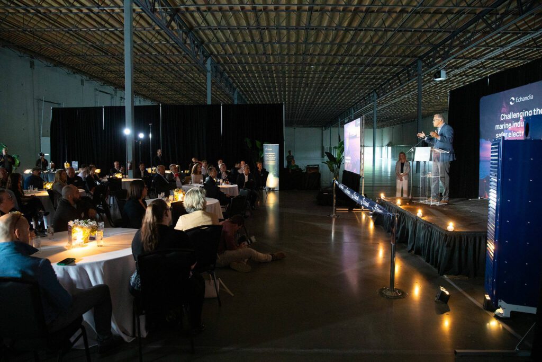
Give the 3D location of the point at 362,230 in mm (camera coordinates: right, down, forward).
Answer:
(1753, 940, 6492)

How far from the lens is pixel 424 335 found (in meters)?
2.76

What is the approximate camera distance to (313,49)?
11.9 m

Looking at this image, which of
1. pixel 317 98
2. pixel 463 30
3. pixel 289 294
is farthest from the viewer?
pixel 317 98

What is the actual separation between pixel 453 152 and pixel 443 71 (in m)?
5.58

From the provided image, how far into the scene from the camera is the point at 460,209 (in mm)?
5855

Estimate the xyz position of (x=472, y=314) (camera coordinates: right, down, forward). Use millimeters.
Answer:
(1858, 1227, 3129)

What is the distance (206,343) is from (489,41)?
12.4 metres

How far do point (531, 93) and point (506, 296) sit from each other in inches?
192

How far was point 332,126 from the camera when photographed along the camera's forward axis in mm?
36812

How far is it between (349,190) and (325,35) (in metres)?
6.78

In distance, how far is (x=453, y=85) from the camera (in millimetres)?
17656

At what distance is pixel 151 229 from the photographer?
2475 mm

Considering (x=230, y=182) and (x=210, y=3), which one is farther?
(x=230, y=182)

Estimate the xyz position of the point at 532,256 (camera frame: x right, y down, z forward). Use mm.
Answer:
(2281, 655, 2963)

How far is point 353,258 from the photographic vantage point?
187 inches

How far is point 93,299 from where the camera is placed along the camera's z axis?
7.64 feet

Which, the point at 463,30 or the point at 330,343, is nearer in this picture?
the point at 330,343

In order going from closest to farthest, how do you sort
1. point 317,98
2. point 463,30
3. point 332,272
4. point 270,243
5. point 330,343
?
point 330,343, point 332,272, point 270,243, point 463,30, point 317,98

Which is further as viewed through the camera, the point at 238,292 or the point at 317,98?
the point at 317,98

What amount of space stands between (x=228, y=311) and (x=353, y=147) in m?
6.04

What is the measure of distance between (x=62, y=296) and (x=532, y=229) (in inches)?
144

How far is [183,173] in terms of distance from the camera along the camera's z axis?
11.1 metres
